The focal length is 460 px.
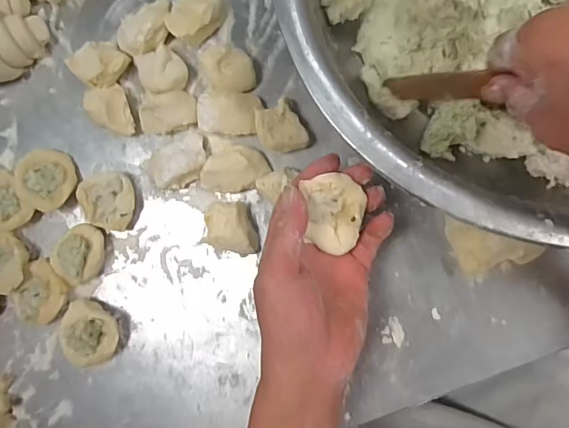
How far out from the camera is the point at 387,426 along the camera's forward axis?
1.746 feet

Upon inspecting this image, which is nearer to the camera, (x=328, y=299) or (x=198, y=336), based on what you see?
(x=328, y=299)

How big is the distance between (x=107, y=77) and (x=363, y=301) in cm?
28.5

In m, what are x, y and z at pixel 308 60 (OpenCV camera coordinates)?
(0.015, -0.099, 0.303)

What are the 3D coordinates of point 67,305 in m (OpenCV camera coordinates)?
(-0.202, 0.086, 0.412)

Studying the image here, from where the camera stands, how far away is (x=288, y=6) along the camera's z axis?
1.004 feet

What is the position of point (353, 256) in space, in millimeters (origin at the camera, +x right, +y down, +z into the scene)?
(50, 32, 351)

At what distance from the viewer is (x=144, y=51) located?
40.0 cm

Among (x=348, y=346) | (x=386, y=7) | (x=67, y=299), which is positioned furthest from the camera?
(x=67, y=299)

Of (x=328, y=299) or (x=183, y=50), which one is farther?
(x=183, y=50)

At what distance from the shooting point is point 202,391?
0.41 meters

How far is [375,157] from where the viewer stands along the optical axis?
11.40 inches

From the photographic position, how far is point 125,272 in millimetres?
418

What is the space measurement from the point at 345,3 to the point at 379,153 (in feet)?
0.42

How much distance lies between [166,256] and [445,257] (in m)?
0.24

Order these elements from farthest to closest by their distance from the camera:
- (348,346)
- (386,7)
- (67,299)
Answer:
(67,299) > (386,7) > (348,346)

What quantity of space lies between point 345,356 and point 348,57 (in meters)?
0.23

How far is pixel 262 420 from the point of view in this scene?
0.997 ft

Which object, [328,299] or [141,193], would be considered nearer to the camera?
[328,299]

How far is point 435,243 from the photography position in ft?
1.29

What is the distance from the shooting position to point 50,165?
39.8cm

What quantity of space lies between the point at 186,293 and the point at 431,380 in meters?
0.22

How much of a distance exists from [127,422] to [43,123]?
293 mm
